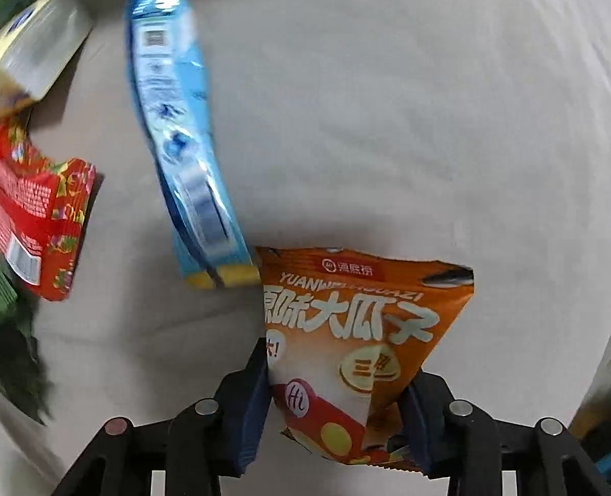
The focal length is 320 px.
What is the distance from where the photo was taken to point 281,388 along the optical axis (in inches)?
3.39

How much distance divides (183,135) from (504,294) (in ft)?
0.381

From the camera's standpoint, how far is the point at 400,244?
91 mm

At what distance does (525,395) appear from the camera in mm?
94

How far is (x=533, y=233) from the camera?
85 mm

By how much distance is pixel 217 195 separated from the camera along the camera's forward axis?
90 mm

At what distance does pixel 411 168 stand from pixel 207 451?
0.309 ft

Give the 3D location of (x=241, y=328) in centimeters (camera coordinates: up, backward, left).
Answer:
(-2.7, -10.2, 2.2)

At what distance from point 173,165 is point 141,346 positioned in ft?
0.226

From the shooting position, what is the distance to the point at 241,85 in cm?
8.8

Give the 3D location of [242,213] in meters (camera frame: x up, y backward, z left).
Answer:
(0.011, -0.095, 0.019)

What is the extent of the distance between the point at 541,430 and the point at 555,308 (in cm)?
5.3

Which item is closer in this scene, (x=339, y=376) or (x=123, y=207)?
(x=339, y=376)

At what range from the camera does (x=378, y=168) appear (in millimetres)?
88

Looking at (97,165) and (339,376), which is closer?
(339,376)

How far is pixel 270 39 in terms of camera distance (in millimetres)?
85

